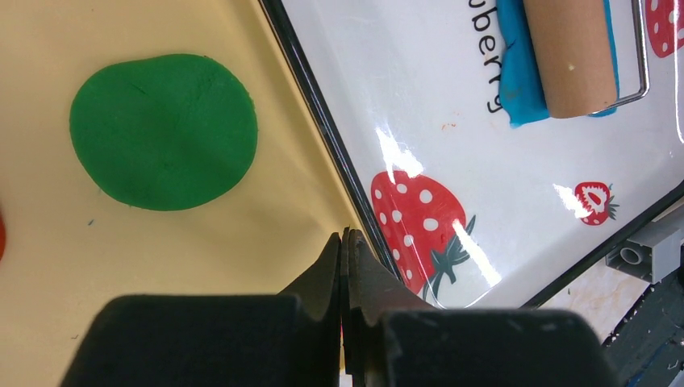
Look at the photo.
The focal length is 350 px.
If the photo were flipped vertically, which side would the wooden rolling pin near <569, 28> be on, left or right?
right
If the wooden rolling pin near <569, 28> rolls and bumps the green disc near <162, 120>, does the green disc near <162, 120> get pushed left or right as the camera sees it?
left
